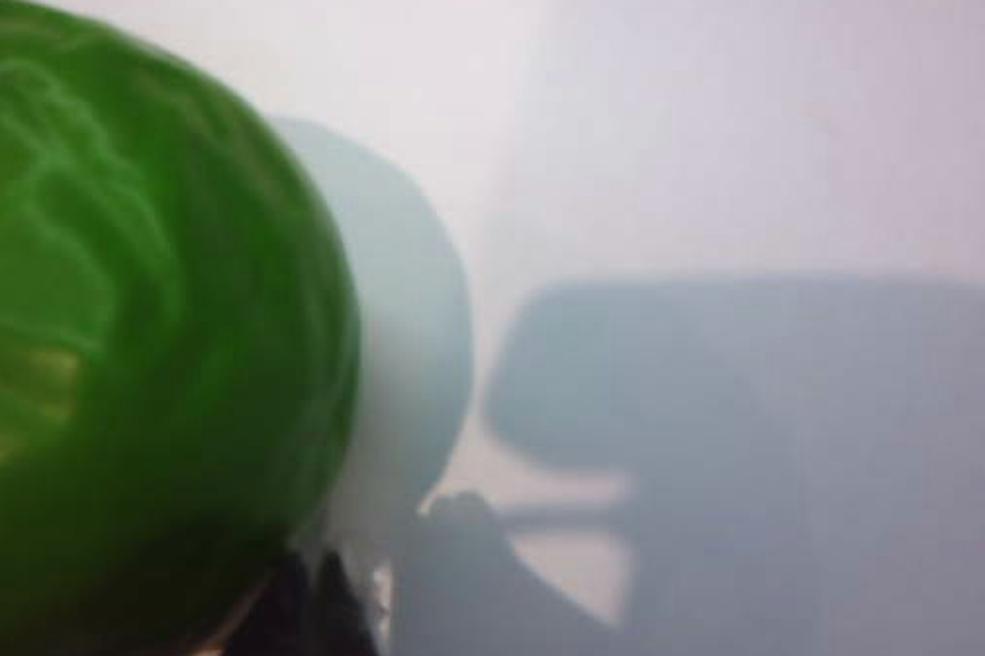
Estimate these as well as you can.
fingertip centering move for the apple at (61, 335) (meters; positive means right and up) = -0.02, 0.03
